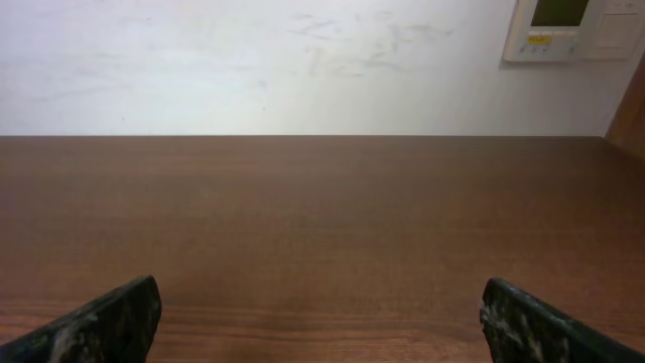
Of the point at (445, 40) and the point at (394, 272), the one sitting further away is the point at (445, 40).
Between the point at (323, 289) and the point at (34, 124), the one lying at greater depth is the point at (34, 124).
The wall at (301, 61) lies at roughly 56.0cm from the camera.
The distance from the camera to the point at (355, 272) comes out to 33.4cm.
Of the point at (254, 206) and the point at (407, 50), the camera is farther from the point at (407, 50).
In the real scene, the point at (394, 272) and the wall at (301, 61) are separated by 39.0cm, point to point.
